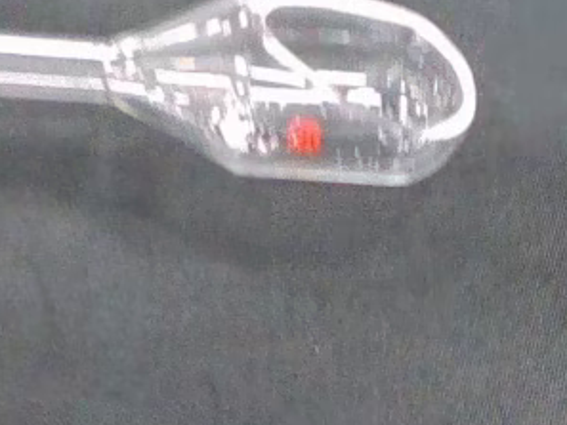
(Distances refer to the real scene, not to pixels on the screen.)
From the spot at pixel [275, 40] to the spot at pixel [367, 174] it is 0.032 m.
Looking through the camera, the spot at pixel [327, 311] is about 0.218 m away.
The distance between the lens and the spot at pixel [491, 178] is 0.243 m.
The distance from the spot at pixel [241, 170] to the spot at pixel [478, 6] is 0.080 m.
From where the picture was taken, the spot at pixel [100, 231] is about 0.225 m away.
